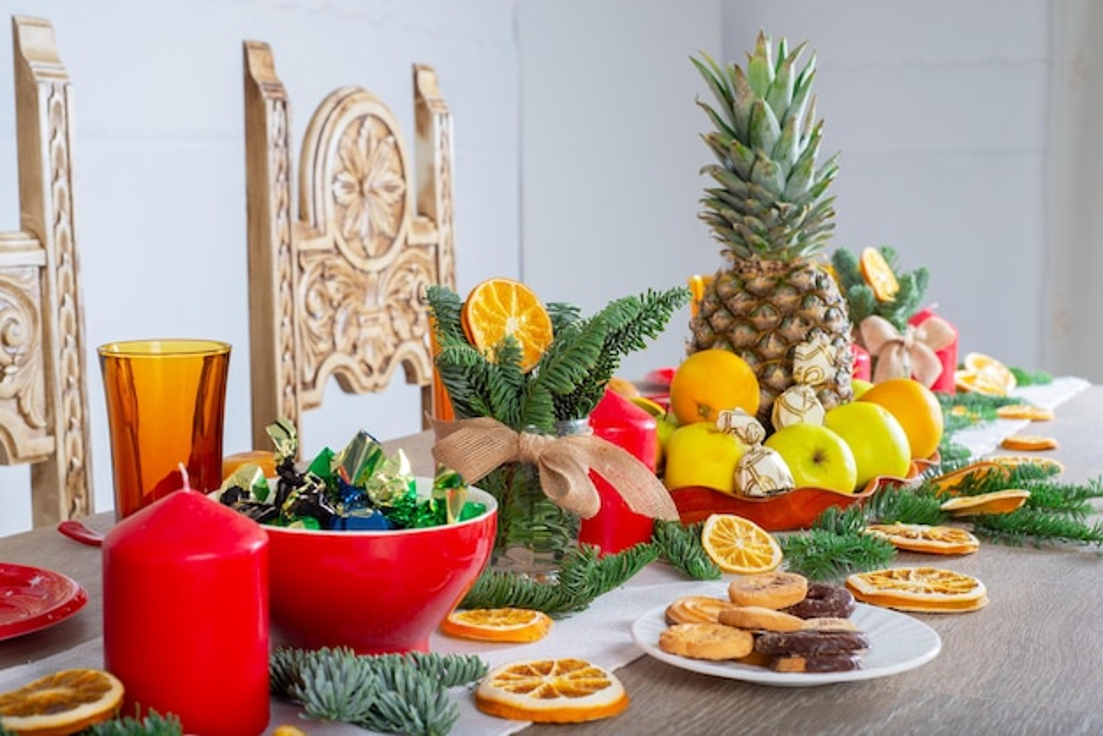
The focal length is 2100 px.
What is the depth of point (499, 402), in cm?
129.4
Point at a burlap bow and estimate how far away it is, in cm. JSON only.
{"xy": [554, 465], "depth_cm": 126.6}
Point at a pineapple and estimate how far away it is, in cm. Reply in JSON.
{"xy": [769, 226], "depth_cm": 177.4}
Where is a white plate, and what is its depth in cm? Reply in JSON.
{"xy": [876, 662], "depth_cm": 114.5}
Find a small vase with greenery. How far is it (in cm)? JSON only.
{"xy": [540, 402], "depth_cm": 128.8}
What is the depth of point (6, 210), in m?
2.368
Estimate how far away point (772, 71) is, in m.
1.762
